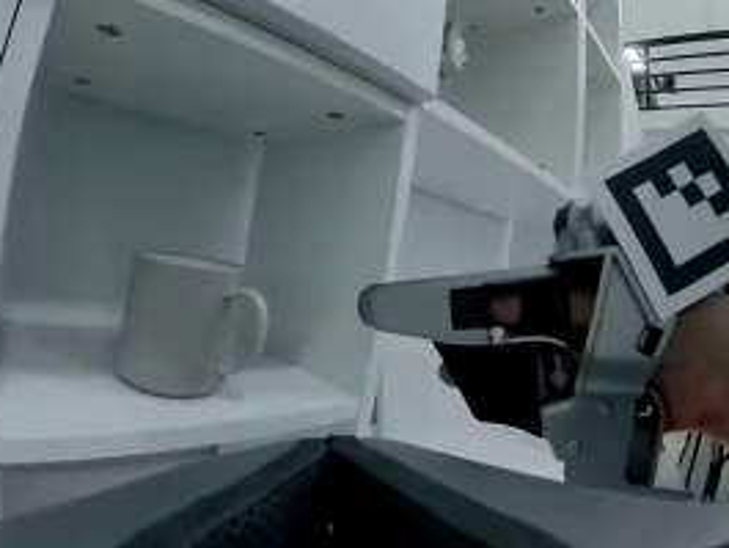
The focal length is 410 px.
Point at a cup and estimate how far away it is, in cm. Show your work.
Location: (191, 326)
Endpoints: (125, 317), (266, 340)
Apparent size = sqrt((266 - 125)^2 + (340 - 317)^2) = 143 px
Actual size: about 9.7 cm
Depth = focal length * actual size / apparent size = 410 * 9.7 / 143 = 27.8 cm
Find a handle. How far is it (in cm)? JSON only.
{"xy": [240, 301], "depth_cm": 27.5}
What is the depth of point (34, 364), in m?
0.260
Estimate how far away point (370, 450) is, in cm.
9.9
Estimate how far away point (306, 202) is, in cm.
41.1
